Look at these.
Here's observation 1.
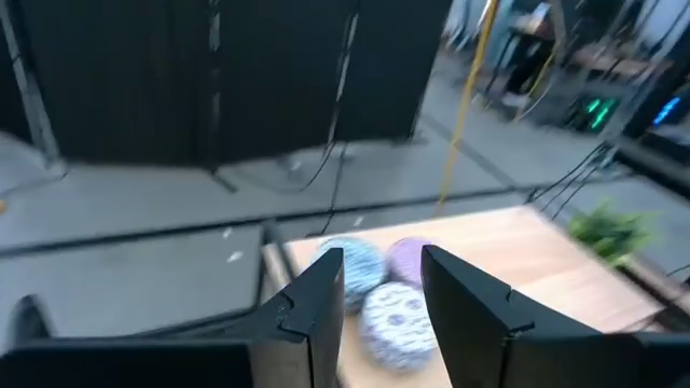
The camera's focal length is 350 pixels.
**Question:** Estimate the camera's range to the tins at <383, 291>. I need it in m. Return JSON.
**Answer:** {"estimate_m": 0.28}

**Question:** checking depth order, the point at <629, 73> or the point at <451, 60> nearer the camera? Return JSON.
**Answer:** {"estimate": "point at <629, 73>"}

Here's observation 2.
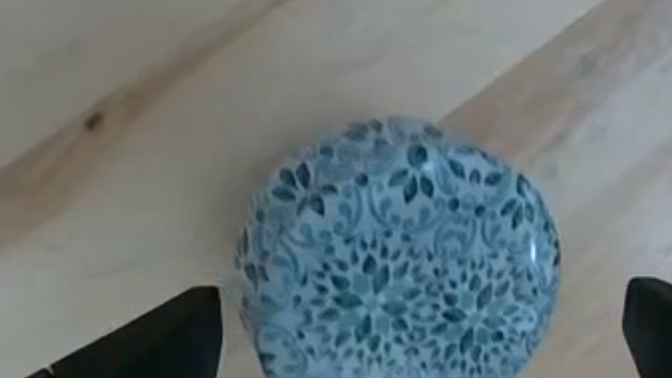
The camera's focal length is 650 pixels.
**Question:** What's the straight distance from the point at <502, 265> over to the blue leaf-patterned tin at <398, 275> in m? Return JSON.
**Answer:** {"estimate_m": 0.02}

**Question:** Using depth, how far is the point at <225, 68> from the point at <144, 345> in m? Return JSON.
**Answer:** {"estimate_m": 0.06}

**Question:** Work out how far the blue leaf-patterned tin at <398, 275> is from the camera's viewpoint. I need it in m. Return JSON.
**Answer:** {"estimate_m": 0.12}

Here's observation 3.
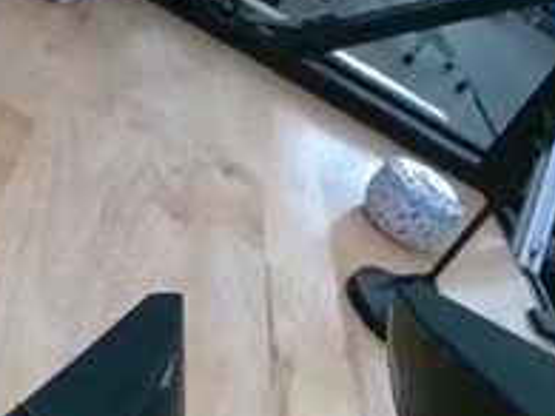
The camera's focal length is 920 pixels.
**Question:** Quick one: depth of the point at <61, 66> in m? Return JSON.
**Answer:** {"estimate_m": 0.54}

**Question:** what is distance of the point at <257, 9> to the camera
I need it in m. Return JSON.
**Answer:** {"estimate_m": 0.80}

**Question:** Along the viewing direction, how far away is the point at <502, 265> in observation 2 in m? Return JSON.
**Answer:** {"estimate_m": 0.12}

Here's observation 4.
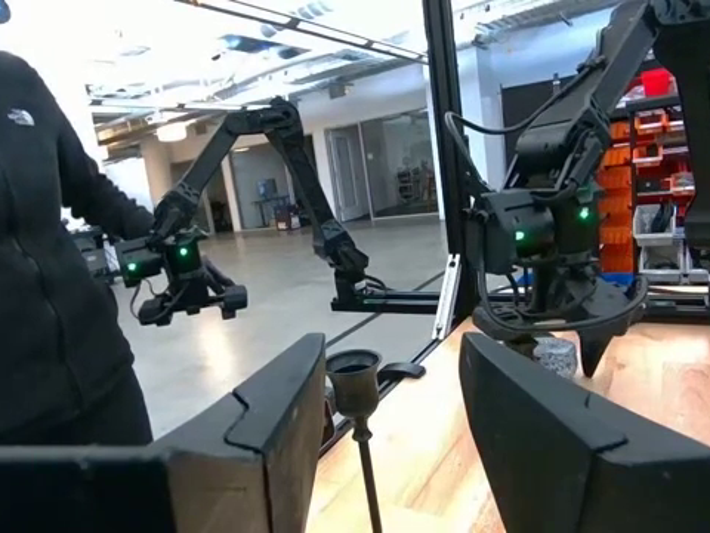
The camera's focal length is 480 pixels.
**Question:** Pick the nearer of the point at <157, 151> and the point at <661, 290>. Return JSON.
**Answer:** {"estimate": "point at <661, 290>"}

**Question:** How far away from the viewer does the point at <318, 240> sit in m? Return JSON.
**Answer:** {"estimate_m": 0.92}

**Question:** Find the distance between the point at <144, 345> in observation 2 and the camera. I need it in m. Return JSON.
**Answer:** {"estimate_m": 0.08}

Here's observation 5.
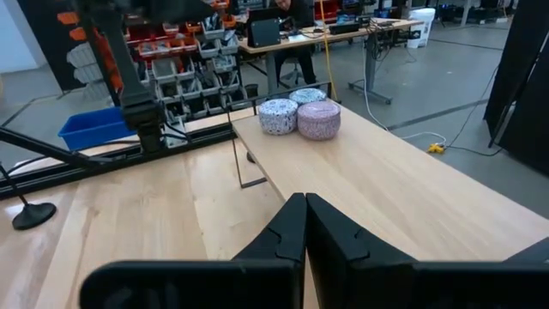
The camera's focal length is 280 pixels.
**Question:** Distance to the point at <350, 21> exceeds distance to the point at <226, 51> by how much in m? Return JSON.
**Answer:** {"estimate_m": 0.52}

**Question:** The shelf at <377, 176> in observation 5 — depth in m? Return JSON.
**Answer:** {"estimate_m": 0.32}

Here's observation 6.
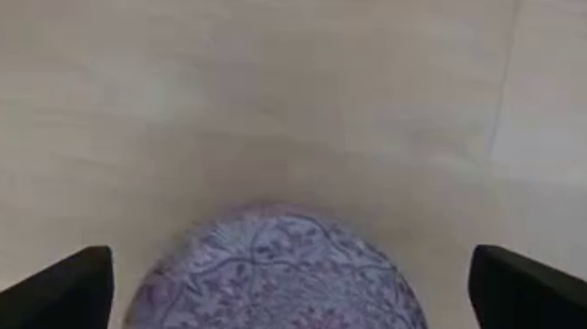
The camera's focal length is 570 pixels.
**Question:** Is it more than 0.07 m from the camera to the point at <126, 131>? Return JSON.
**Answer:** {"estimate": true}

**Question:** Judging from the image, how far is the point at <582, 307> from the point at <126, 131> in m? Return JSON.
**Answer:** {"estimate_m": 0.11}

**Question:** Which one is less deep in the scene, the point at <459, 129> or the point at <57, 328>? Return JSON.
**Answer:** {"estimate": "point at <57, 328>"}

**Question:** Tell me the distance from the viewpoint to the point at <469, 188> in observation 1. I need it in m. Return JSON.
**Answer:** {"estimate_m": 2.55}

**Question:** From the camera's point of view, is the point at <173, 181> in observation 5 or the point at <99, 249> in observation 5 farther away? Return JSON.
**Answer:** {"estimate": "point at <173, 181> in observation 5"}

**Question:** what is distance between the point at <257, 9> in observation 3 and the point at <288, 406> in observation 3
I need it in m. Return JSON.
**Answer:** {"estimate_m": 0.47}

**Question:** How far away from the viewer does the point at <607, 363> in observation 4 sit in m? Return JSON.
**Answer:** {"estimate_m": 0.57}

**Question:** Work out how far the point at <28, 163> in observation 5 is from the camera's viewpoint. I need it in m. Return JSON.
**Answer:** {"estimate_m": 0.71}

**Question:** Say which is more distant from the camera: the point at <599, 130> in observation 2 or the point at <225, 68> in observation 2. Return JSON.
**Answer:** {"estimate": "point at <599, 130> in observation 2"}

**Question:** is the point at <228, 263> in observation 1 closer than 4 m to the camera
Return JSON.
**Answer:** {"estimate": true}

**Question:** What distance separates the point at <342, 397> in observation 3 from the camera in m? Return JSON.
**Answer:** {"estimate_m": 0.44}

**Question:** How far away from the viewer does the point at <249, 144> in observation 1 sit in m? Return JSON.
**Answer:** {"estimate_m": 2.15}

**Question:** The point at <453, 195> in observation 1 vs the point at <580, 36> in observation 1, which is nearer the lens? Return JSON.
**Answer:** {"estimate": "point at <453, 195> in observation 1"}

